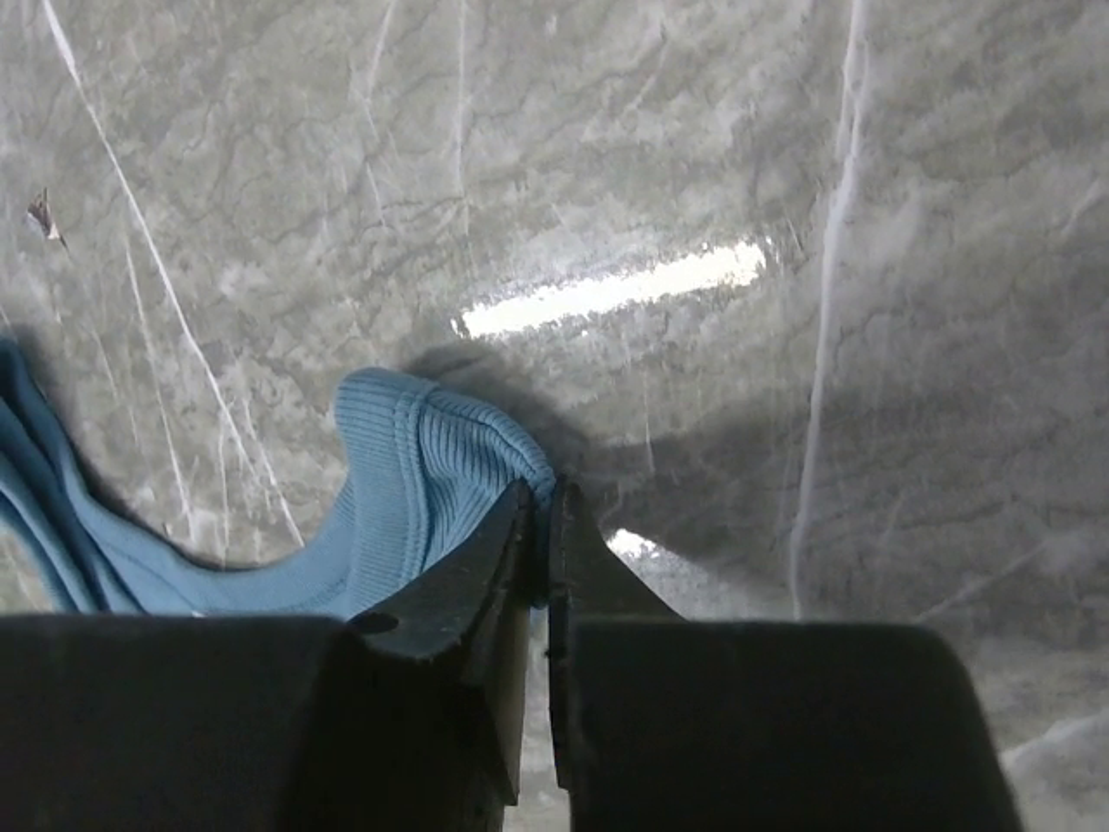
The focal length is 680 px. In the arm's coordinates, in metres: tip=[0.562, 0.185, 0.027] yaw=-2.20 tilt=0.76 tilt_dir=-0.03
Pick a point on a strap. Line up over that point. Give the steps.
Strap: pixel (416, 468)
Where the gripper would land: (559, 486)
Offset right in the picture ≈ -0.032 m
Offset up in the picture ≈ 0.001 m
Picture right, in the arm's axes = (cos(yaw), sin(yaw)) = (cos(-2.20), sin(-2.20)) = (-0.589, -0.808)
Picture up, in the arm's axes = (-sin(yaw), cos(yaw)) = (0.808, -0.589)
Move = offset right * picture right + offset up * picture up = -0.032 * (-0.589, -0.808) + 0.001 * (0.808, -0.589) = (0.020, 0.025) m
Goal = tip + move = (0.562, 0.185) + (0.020, 0.025) = (0.582, 0.210) m
Length of the move = sqrt(0.020^2 + 0.025^2) = 0.032 m
Lined up already (within 0.02 m)? 0.032 >= 0.02, so no
